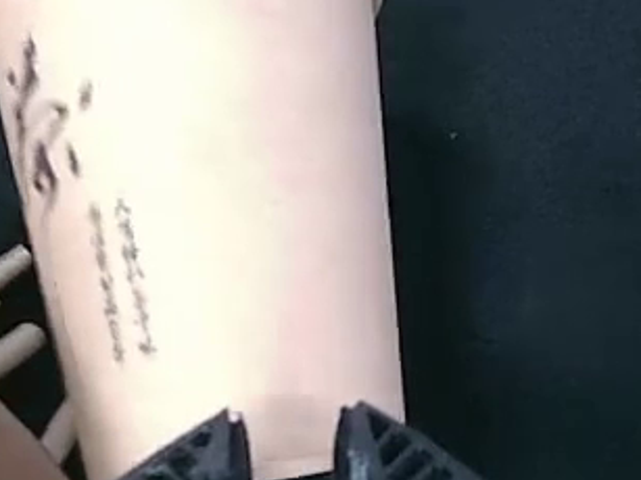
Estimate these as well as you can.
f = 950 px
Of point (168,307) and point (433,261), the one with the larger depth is point (433,261).
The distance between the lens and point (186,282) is 0.13 m.
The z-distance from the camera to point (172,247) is 0.13 m.
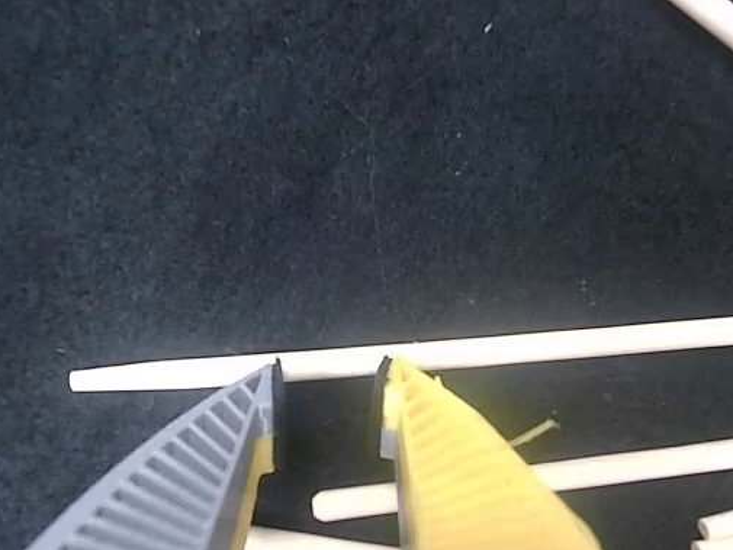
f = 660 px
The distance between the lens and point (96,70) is 0.13 m.
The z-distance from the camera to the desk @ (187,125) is 0.13 m.
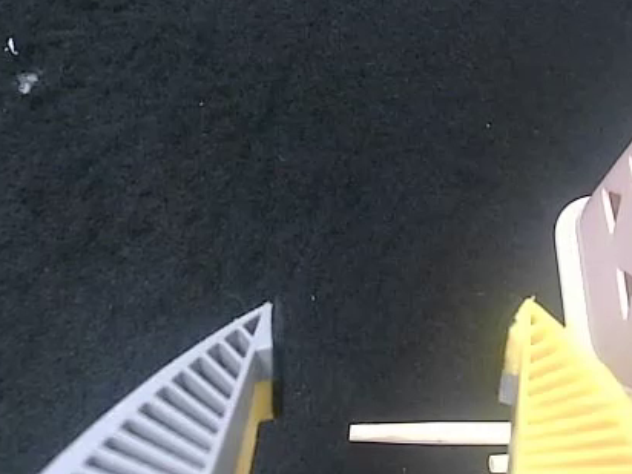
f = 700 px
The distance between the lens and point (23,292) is 0.20 m.
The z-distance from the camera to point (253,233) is 0.22 m.
